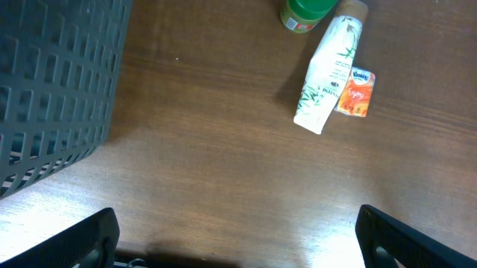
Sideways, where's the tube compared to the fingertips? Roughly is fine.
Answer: Right 0.15 m
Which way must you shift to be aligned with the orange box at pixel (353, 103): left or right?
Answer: Right
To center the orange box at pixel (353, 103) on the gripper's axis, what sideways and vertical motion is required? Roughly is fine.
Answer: Right 0.19 m and down 0.06 m
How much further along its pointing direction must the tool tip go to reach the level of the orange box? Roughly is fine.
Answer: 0.31 m
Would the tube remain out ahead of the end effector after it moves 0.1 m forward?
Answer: Yes
